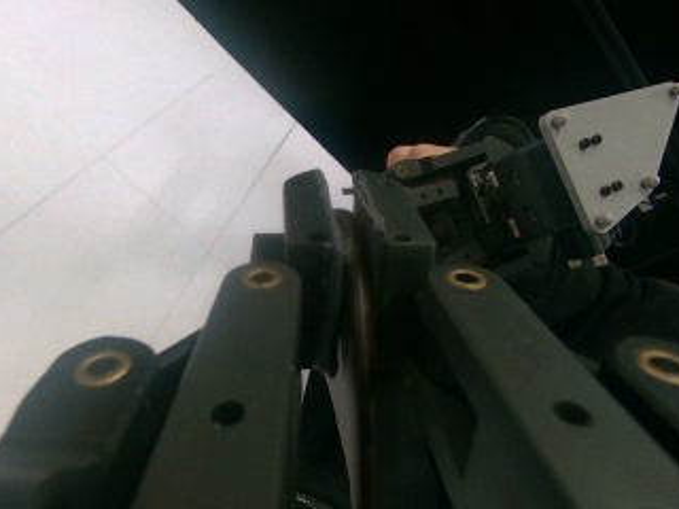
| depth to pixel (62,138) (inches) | 10.6 |
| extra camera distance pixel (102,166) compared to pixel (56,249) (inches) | 1.9 |
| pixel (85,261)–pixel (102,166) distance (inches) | 2.8 |
